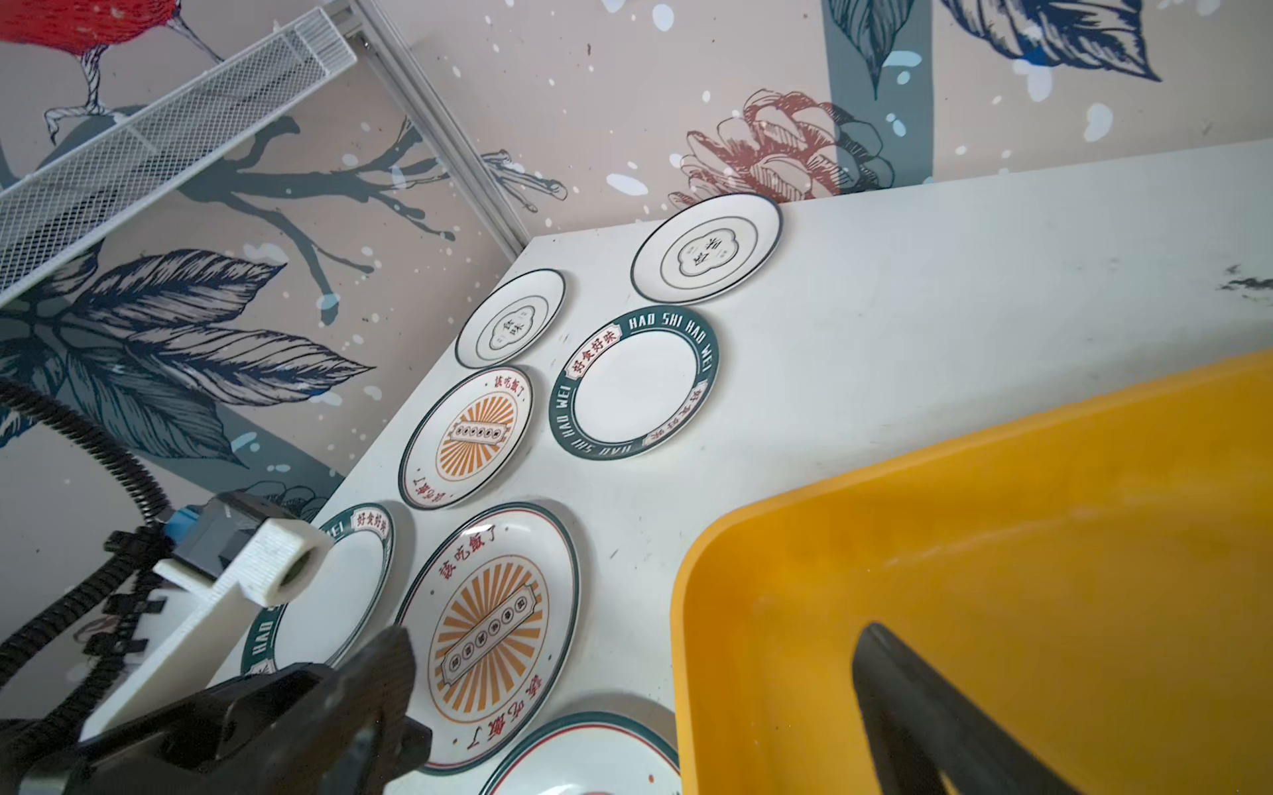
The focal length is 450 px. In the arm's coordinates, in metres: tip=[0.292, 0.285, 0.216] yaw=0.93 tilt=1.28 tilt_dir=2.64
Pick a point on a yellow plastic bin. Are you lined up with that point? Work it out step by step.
Yellow plastic bin: pixel (1058, 550)
Where the gripper would land, going straight down: (804, 774)
Offset right in the image ≈ 0.149 m
Offset up in the image ≈ 0.078 m
Image right, in the arm's axes = (cos(yaw), sin(yaw)) = (cos(0.93), sin(0.93)) = (0.598, 0.802)
Image up, in the arm's axes = (-sin(yaw), cos(yaw)) = (-0.802, 0.598)
Move = offset right * image right + offset up * image up = 0.149 * (0.598, 0.802) + 0.078 * (-0.802, 0.598) = (0.027, 0.166) m
New position = tip + move = (0.292, 0.285) + (0.027, 0.166) = (0.319, 0.451) m
Distance to move = sqrt(0.027^2 + 0.166^2) = 0.168 m
Lined up (within 0.02 m)? 0.168 >= 0.02, so no
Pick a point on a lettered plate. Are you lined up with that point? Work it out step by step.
Lettered plate: pixel (488, 611)
Where the gripper would land, going straight down: (804, 774)
Offset right in the image ≈ -0.224 m
Offset up in the image ≈ 0.106 m
Image right, in the arm's axes = (cos(yaw), sin(yaw)) = (cos(0.93), sin(0.93)) = (0.598, 0.802)
Image up, in the arm's axes = (-sin(yaw), cos(yaw)) = (-0.802, 0.598)
Move = offset right * image right + offset up * image up = -0.224 * (0.598, 0.802) + 0.106 * (-0.802, 0.598) = (-0.219, -0.116) m
New position = tip + move = (0.292, 0.285) + (-0.219, -0.116) = (0.073, 0.169) m
Distance to move = sqrt((-0.219)^2 + (-0.116)^2) = 0.248 m
Lined up (within 0.02 m)? 0.248 >= 0.02, so no
